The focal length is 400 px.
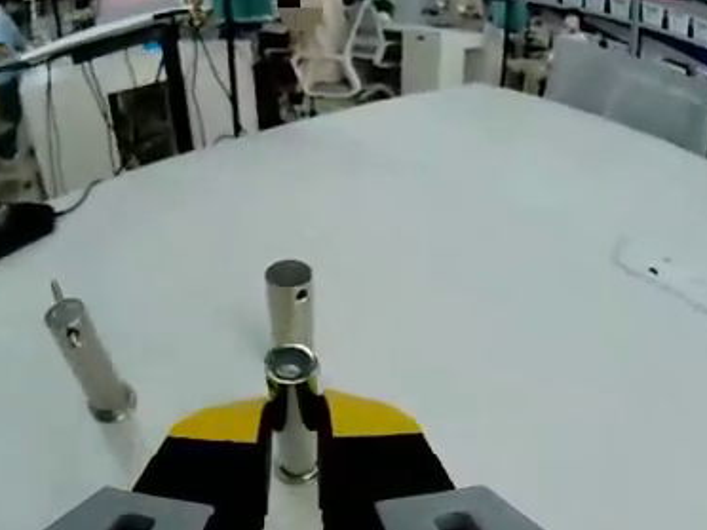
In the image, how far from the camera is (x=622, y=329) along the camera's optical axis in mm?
231

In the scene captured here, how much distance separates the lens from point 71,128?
139.2cm

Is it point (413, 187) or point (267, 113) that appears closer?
point (413, 187)

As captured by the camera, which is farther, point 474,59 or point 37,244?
point 474,59

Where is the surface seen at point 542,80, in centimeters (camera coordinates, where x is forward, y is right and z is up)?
(339.9, 196.3, 173.3)

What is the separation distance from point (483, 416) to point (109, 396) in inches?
7.05

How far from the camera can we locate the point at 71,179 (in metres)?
1.510

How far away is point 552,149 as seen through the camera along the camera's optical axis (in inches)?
20.39

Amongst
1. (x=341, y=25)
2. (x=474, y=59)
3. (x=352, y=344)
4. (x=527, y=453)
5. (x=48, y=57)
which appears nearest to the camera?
(x=527, y=453)

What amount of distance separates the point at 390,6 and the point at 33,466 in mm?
4352

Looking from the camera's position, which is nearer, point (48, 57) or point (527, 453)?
point (527, 453)

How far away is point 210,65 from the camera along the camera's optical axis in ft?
5.504

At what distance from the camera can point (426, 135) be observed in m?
0.529

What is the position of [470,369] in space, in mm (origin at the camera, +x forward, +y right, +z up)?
(211, 65, -58)

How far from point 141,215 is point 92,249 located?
6.2 centimetres

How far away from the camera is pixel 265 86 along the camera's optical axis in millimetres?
2131

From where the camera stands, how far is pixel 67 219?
1.032 feet

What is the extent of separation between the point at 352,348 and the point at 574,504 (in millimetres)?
148

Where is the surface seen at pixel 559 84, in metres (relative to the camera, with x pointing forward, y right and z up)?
(0.814, 0.519, 0.410)

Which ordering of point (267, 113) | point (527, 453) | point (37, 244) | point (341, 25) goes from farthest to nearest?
point (267, 113), point (341, 25), point (37, 244), point (527, 453)

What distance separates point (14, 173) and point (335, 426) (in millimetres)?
3079

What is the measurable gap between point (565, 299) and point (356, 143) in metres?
0.326

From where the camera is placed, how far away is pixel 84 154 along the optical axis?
1.482m
